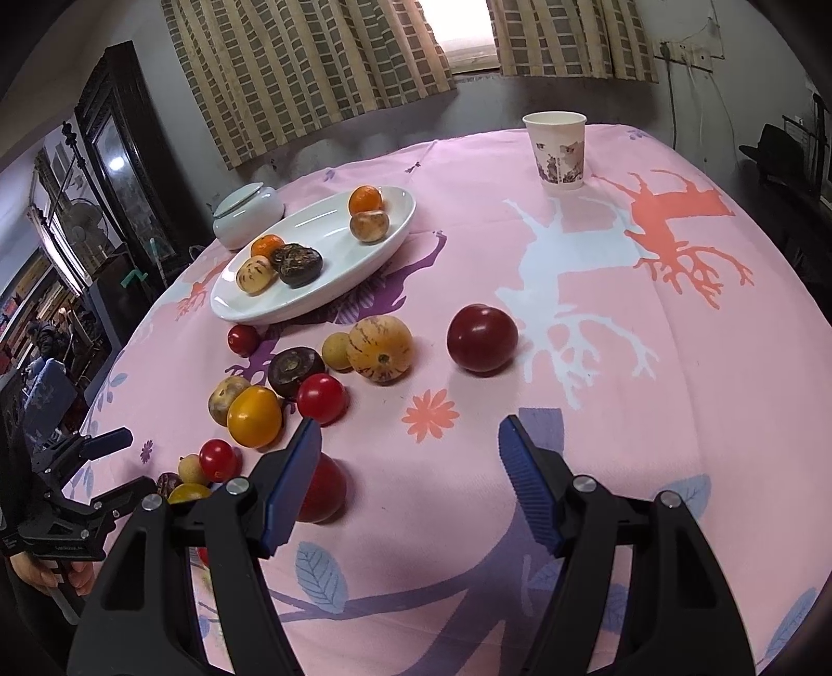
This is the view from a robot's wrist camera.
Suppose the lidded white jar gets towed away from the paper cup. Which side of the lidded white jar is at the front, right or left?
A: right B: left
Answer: B
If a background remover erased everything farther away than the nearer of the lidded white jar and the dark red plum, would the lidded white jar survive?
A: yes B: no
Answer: B
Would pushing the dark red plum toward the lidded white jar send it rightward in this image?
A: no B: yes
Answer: A
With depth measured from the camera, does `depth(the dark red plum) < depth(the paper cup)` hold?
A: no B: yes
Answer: B
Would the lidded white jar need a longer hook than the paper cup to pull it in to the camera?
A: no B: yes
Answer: B
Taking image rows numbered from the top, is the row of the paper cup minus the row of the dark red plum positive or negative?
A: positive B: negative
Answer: B
